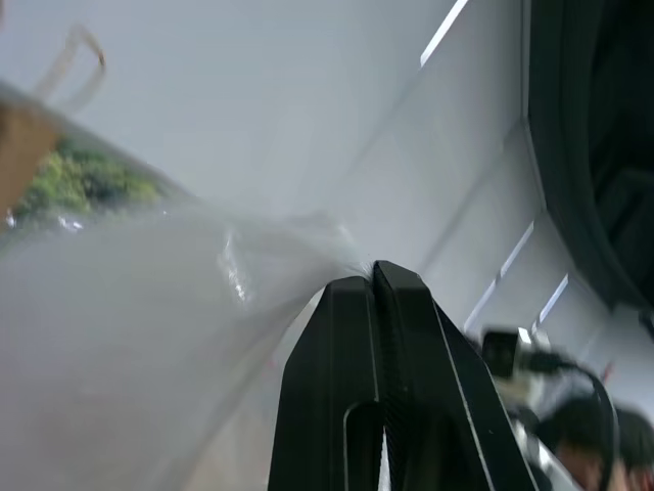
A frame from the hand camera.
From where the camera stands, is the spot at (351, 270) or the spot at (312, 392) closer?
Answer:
The spot at (312, 392) is nearer.
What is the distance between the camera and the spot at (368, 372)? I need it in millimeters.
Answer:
Around 62 millimeters.
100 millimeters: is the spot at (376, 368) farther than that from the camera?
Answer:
no
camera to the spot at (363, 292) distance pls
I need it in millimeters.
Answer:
Close to 79 millimeters.
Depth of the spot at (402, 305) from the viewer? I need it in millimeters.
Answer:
74 millimeters.
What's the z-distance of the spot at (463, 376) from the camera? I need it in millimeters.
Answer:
Around 62 millimeters.
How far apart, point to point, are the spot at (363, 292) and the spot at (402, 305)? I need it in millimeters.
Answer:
It comes to 8 millimeters.
